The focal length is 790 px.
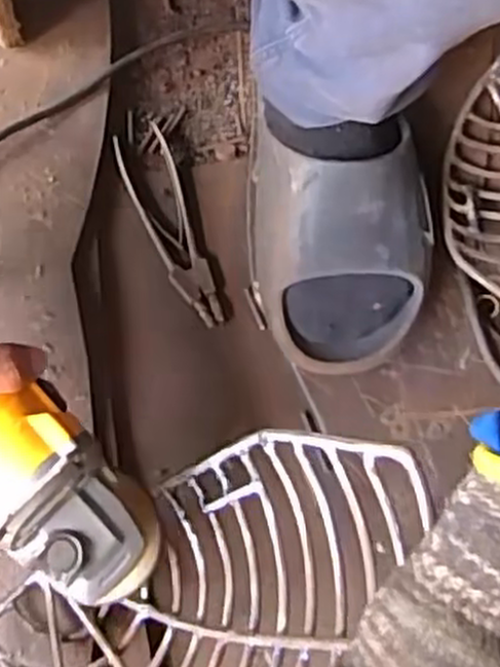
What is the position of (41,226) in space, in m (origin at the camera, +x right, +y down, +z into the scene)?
(-0.150, -0.077, 0.547)

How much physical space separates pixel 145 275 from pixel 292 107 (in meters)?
0.165

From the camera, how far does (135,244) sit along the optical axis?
0.564 meters

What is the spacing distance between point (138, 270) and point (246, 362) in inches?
3.92

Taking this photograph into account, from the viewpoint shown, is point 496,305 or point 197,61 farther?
point 197,61

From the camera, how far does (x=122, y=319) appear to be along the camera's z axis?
0.544m

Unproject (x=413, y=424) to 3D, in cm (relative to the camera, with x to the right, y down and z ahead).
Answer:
(10.1, 5.4, 53.1)

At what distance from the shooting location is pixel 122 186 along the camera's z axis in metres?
0.573

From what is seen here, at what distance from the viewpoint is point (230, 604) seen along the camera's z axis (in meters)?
0.453

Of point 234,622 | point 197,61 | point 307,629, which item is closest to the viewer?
point 307,629

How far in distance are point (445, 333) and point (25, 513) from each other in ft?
0.996

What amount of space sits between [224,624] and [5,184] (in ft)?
1.059

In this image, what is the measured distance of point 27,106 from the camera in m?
0.574

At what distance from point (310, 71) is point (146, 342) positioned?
0.726ft

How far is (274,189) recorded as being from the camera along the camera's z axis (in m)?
0.512

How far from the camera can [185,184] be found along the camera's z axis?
0.580m

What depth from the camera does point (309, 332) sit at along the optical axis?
0.511 metres

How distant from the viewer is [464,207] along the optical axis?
0.560 m

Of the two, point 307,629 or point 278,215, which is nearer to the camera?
point 307,629

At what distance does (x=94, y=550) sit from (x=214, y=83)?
37.9 cm

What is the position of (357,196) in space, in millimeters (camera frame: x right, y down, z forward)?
(68, -89, 505)

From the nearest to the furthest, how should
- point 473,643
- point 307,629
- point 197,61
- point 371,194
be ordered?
point 473,643 → point 307,629 → point 371,194 → point 197,61
